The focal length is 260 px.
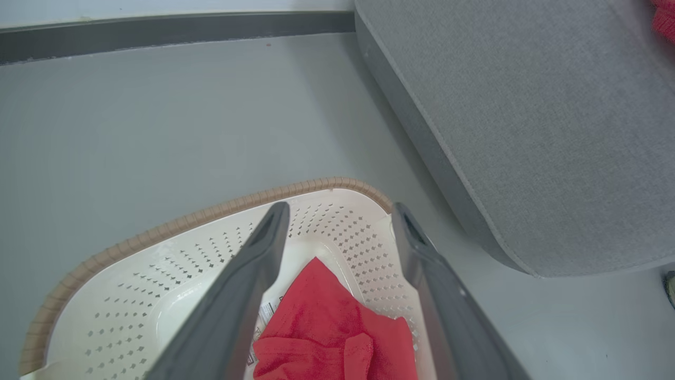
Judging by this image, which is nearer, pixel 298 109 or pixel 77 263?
pixel 77 263

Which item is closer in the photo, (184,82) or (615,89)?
(615,89)

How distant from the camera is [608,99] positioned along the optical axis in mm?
221

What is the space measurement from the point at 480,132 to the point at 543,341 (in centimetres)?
43.8

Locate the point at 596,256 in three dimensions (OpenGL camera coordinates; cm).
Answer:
(28.5, -6.0, -26.9)

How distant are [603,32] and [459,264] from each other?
0.361 m

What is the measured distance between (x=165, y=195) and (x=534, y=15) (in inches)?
18.36

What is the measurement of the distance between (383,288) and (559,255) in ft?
0.700

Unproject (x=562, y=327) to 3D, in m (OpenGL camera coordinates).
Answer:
(0.453, -0.251, -0.492)

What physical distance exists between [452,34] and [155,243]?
38.4cm

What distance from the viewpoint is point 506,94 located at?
0.282 m

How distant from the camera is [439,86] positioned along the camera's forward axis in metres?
0.344

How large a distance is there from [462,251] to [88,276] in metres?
0.499

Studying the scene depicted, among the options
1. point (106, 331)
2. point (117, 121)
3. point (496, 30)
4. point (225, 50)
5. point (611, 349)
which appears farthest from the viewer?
point (611, 349)

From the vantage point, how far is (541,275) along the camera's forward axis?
336 millimetres

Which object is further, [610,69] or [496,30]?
[496,30]

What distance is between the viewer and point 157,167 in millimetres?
340

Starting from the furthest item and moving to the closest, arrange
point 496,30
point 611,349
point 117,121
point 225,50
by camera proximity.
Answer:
1. point 611,349
2. point 225,50
3. point 117,121
4. point 496,30

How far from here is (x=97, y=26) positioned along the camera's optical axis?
0.333 m

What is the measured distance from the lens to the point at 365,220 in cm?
29.4

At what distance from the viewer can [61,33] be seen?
0.317 metres

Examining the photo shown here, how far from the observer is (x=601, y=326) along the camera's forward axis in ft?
1.719

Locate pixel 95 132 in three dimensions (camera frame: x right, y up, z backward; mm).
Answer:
(-321, 93, -325)
